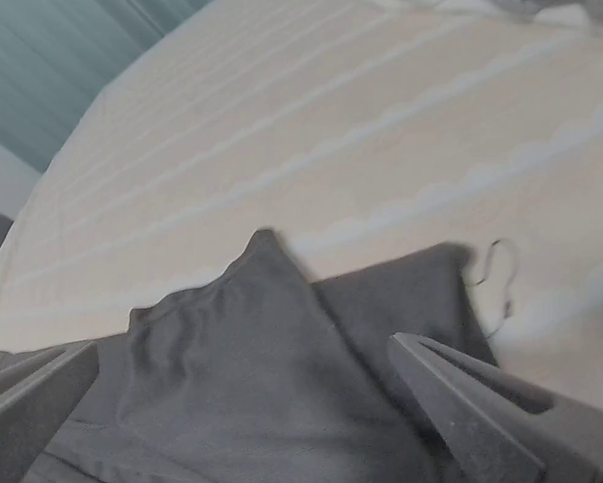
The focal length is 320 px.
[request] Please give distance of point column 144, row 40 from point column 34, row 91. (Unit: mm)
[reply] 868 mm
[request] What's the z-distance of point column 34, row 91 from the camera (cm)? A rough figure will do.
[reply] 136 cm
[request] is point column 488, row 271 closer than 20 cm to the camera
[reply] Yep
